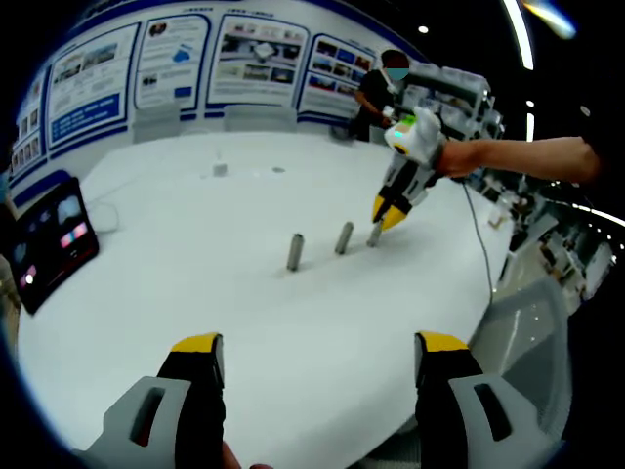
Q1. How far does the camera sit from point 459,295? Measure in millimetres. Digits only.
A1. 306

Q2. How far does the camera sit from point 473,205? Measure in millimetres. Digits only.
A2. 862

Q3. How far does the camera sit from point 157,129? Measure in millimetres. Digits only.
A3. 1187

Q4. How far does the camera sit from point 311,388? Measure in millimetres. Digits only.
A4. 163

